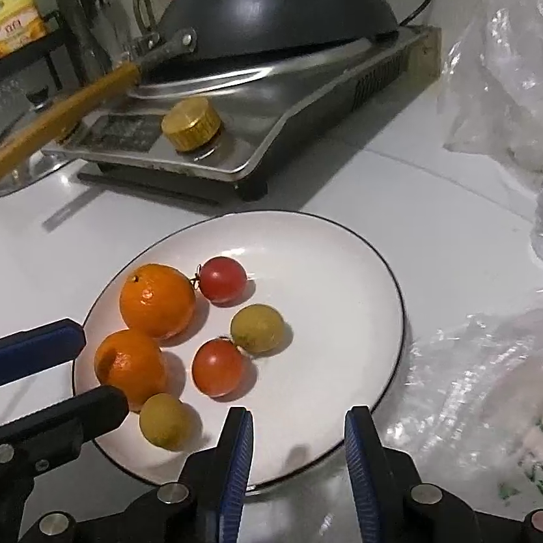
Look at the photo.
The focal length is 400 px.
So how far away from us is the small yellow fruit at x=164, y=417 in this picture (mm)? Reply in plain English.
The camera is separated from the small yellow fruit at x=164, y=417 by 171 mm.
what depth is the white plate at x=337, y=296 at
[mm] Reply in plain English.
In camera coordinates, the white plate at x=337, y=296 has a depth of 221 mm.
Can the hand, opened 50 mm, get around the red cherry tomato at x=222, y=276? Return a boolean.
True
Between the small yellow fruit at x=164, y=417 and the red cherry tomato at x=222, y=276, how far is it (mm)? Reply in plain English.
The red cherry tomato at x=222, y=276 and the small yellow fruit at x=164, y=417 are 88 mm apart.
